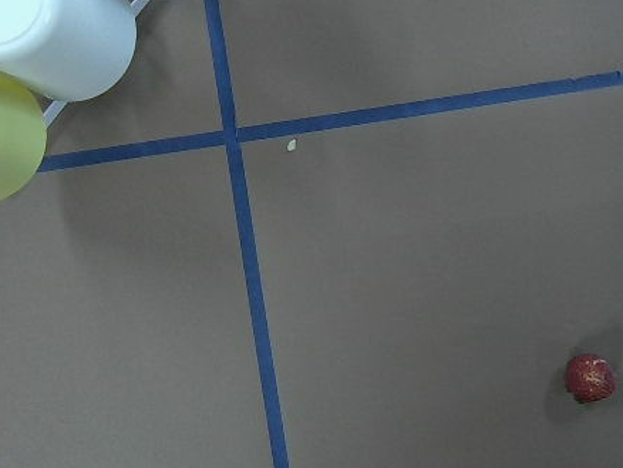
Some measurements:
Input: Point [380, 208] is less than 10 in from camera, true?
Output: No
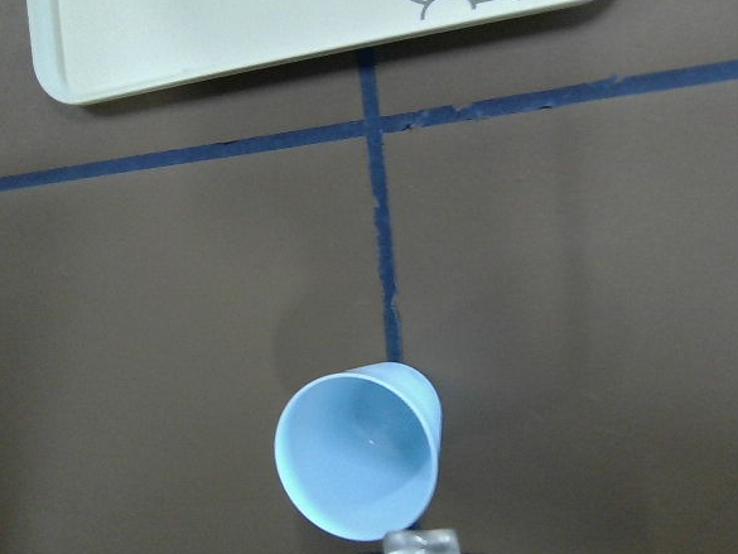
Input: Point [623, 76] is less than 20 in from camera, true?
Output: Yes
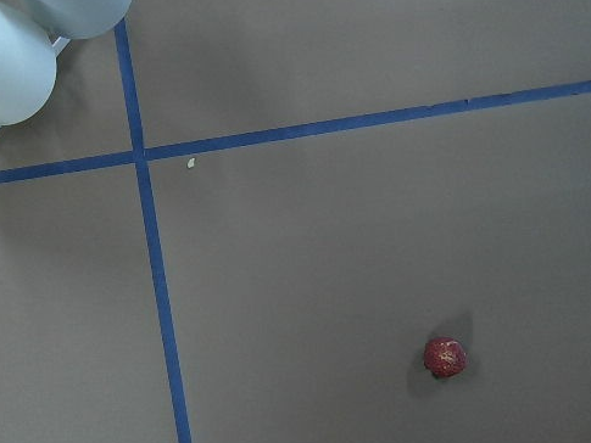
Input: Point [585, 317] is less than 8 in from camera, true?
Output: No
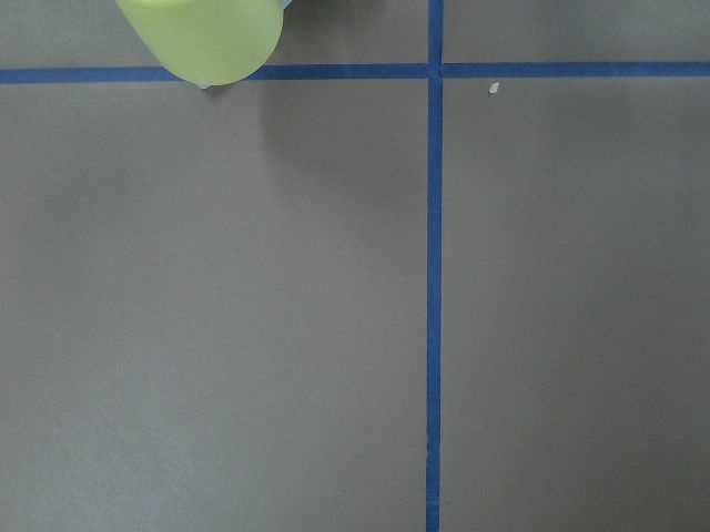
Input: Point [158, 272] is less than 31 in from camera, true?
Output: Yes
